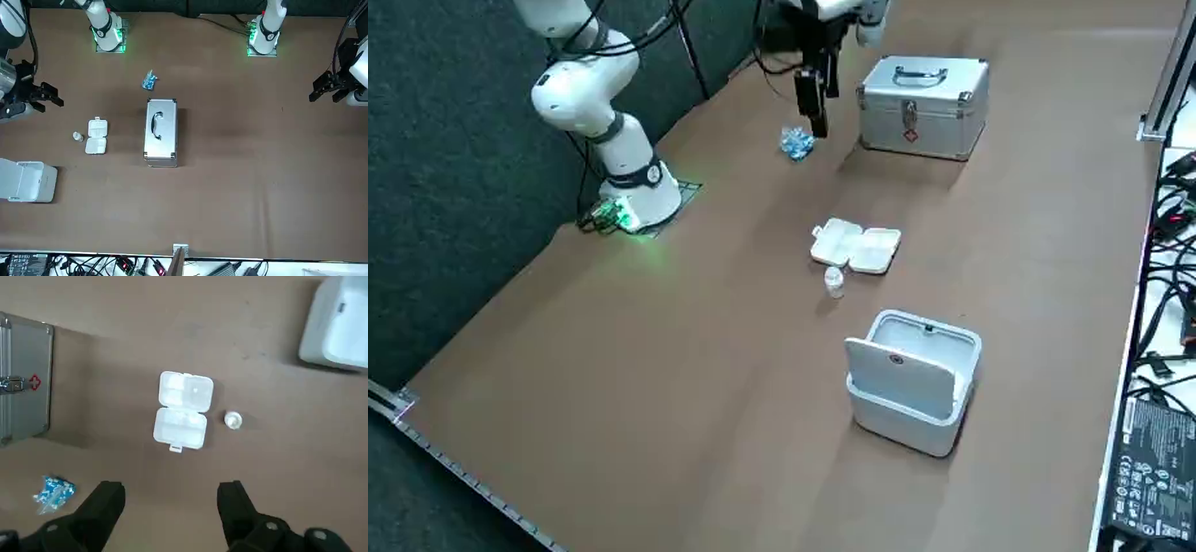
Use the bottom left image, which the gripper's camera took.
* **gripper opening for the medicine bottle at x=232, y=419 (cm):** 4
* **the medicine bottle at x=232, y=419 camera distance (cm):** 43
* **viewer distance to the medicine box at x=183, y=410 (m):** 0.48
